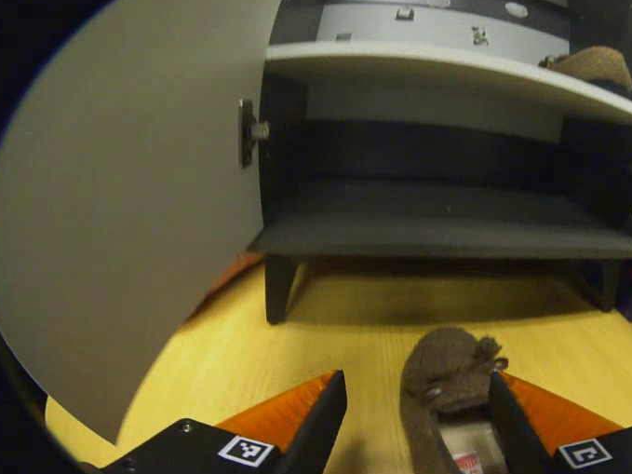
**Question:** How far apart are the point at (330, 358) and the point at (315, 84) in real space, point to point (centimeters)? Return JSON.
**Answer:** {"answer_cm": 42.4}

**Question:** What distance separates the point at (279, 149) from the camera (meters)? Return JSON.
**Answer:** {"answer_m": 0.341}

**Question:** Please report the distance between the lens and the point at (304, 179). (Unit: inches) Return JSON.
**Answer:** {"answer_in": 18.4}

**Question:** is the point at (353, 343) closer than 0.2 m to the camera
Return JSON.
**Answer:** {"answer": false}

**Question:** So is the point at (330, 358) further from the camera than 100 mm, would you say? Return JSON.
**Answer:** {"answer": true}

